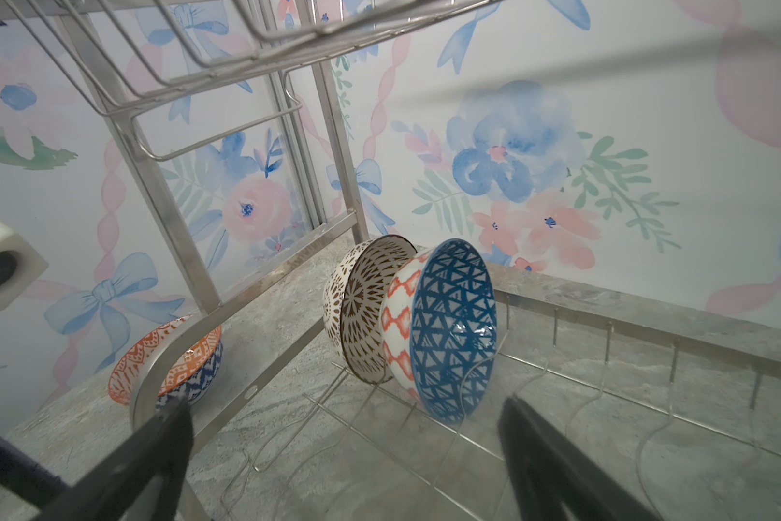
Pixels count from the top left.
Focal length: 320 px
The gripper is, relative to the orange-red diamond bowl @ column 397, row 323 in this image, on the left.
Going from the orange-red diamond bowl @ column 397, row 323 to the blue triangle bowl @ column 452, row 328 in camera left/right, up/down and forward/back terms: 6.0 cm right, 2.5 cm down and 7.7 cm forward.
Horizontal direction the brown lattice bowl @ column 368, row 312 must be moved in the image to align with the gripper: left.
